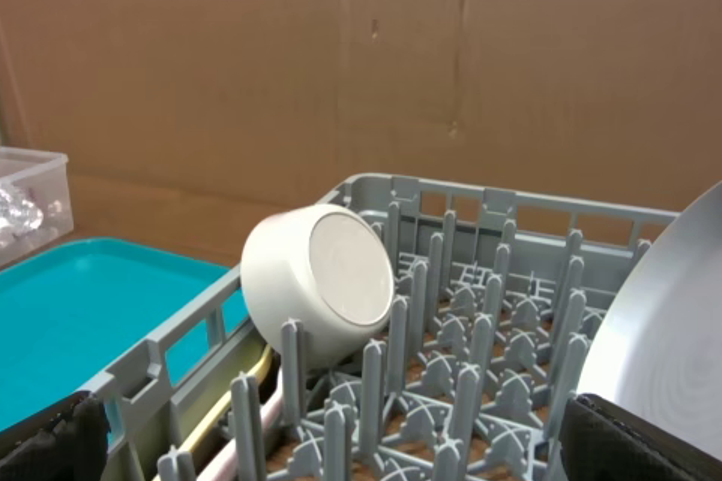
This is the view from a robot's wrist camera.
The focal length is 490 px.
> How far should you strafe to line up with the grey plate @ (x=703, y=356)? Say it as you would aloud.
eighteen centimetres to the right
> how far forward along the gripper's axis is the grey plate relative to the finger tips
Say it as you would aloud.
twelve centimetres
